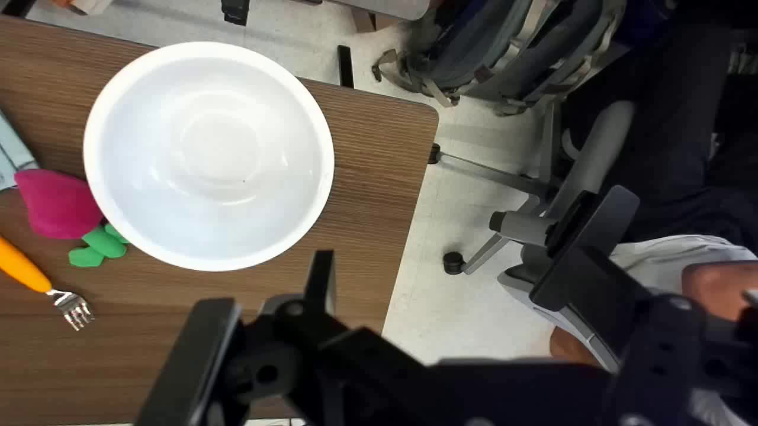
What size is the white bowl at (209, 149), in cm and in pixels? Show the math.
Real size ≈ 20.1 cm
Edges: (208, 42), (208, 270)
Size in pixels = 270 - 42 = 228 px
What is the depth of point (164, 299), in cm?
48.9
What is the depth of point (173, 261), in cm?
39.8
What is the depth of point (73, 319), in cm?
46.9
